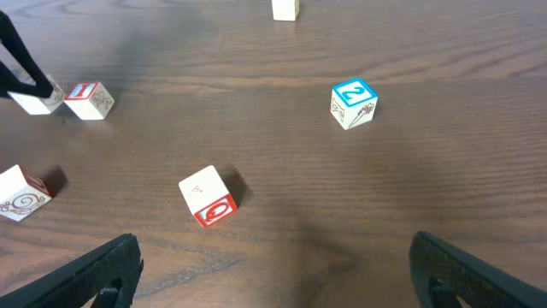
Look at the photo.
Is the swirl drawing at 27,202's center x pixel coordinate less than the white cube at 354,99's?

Yes

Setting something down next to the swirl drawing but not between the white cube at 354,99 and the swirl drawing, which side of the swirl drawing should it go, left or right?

Left

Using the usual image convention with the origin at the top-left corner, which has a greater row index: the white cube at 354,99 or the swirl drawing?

The swirl drawing

